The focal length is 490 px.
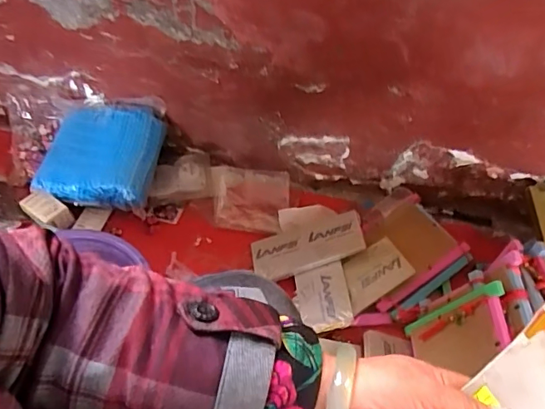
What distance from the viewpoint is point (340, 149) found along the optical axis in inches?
37.63

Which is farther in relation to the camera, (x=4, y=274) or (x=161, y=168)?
(x=161, y=168)

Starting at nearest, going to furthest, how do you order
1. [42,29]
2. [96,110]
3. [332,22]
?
1. [332,22]
2. [42,29]
3. [96,110]

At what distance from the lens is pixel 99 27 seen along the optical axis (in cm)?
87.3

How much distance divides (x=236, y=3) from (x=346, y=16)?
170 mm

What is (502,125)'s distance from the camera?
30.67 inches

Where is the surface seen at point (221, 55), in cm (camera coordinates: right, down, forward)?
(-8.7, -25.5, 84.7)

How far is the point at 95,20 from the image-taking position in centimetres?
86.6

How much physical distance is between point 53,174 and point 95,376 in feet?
2.49

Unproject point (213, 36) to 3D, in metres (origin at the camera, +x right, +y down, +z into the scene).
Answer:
(-0.096, -0.278, 0.819)

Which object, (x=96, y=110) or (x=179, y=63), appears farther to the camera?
(x=96, y=110)

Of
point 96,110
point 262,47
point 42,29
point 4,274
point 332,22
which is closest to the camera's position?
point 4,274

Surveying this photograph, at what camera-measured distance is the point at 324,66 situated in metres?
0.79

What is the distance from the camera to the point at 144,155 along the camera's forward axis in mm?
980

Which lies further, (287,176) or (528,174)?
(287,176)

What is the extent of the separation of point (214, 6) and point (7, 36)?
44.4 centimetres

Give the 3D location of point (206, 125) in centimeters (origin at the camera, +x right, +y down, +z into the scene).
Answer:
(-13.1, -15.7, 99.3)

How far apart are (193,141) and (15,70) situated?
37.5 cm

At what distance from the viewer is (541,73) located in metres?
0.72

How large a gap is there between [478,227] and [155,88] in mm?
700

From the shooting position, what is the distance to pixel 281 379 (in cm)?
30.6

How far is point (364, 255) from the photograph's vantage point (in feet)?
2.93

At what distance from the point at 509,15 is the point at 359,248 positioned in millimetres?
424
